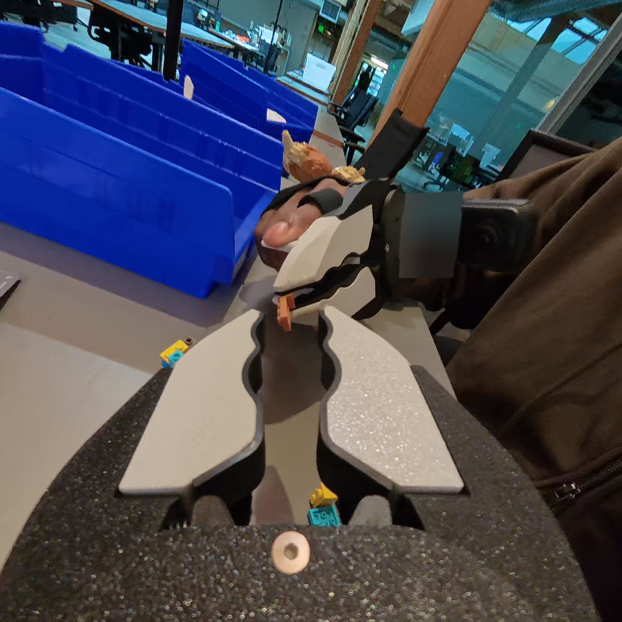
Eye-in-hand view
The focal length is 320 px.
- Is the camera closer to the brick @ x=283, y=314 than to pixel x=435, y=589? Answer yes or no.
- no
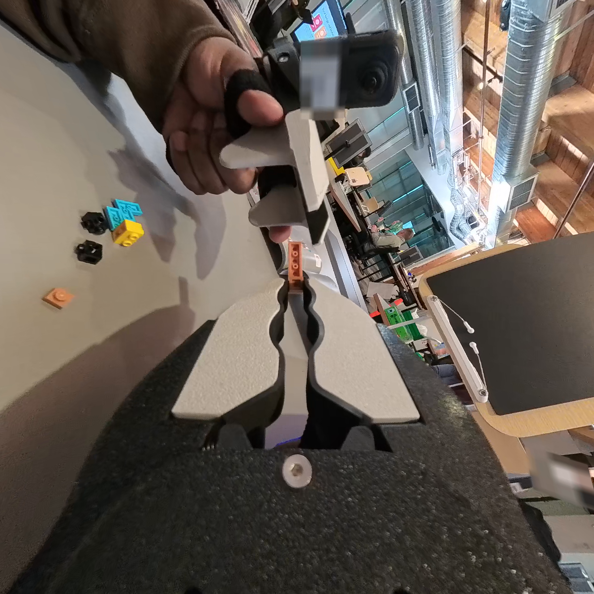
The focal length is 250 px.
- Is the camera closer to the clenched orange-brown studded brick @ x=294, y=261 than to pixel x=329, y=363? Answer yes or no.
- no
